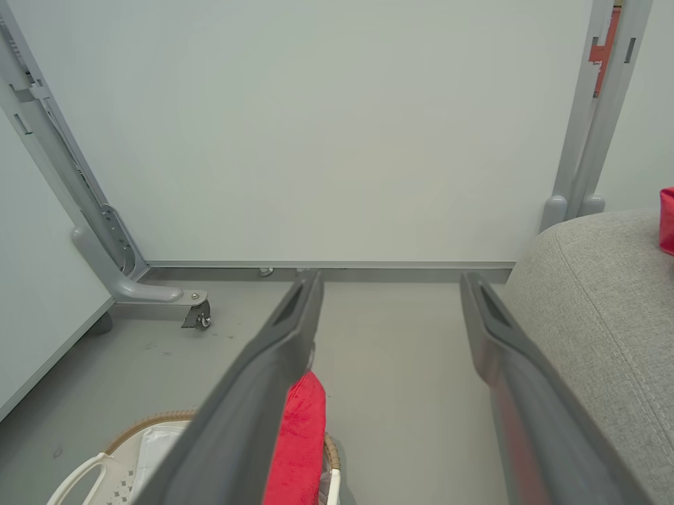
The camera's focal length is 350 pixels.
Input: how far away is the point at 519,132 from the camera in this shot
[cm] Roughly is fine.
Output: 56
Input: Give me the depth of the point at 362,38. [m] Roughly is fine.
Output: 0.53
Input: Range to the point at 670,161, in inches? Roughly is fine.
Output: 21
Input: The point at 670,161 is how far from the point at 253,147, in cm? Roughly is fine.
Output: 76
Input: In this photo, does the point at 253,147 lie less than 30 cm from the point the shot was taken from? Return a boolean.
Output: false
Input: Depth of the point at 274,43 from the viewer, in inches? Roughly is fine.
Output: 22
